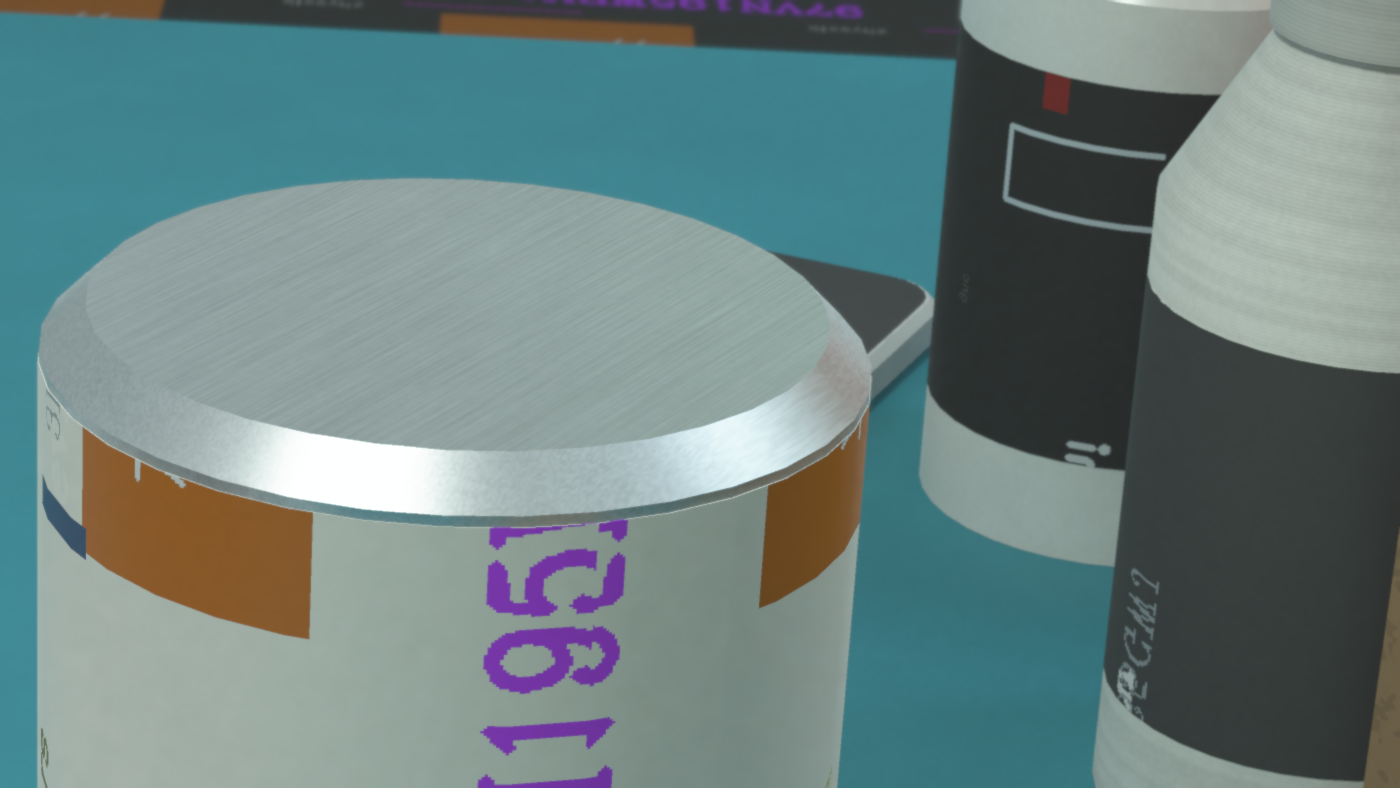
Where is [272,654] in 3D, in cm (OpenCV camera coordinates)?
(-3.5, 2.2, 33.8)

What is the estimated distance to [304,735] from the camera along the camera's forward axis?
1.115ft

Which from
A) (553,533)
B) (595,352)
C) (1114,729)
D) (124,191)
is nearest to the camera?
(553,533)

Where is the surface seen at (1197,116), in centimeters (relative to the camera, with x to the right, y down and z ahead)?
(6.8, -3.8, 56.0)

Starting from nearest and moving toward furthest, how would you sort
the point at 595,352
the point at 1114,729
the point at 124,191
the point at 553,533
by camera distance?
the point at 553,533 < the point at 595,352 < the point at 1114,729 < the point at 124,191

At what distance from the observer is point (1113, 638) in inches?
20.24

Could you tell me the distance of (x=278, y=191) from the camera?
1.271 feet

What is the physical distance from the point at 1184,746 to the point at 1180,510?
30mm

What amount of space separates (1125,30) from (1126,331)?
0.044 metres

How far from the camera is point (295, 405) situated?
34.0 centimetres

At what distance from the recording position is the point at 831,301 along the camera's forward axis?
65.4 cm

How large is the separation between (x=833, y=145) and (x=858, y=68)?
0.156 ft

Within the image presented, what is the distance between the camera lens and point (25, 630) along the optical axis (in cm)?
54.5

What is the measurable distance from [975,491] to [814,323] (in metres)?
0.231

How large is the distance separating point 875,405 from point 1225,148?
0.159 meters

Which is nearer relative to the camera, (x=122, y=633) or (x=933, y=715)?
(x=122, y=633)

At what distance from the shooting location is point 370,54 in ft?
2.572

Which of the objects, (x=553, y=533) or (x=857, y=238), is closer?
(x=553, y=533)

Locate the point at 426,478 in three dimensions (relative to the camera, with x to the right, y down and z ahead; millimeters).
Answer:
(-22, 7, 332)

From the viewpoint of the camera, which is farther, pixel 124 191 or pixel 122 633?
pixel 124 191

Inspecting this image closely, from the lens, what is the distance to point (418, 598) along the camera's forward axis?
1.094 ft

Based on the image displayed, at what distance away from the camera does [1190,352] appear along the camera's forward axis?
488mm

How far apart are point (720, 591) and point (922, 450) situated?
0.269m
